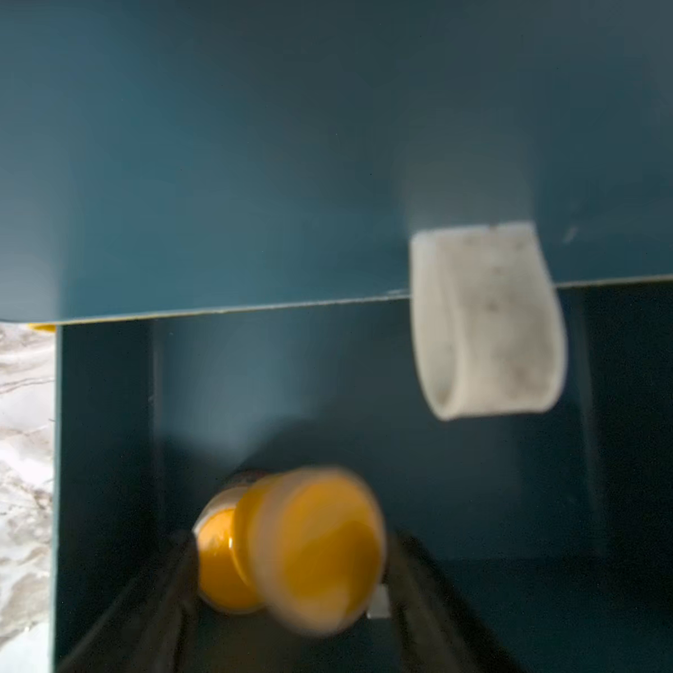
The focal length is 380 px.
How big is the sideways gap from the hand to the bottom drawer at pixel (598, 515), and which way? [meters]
Something like 0.121 meters right.
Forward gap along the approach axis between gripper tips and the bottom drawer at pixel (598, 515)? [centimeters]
Still 4.3 centimeters.
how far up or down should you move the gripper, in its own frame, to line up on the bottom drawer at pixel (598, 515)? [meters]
Move 0.039 meters down.
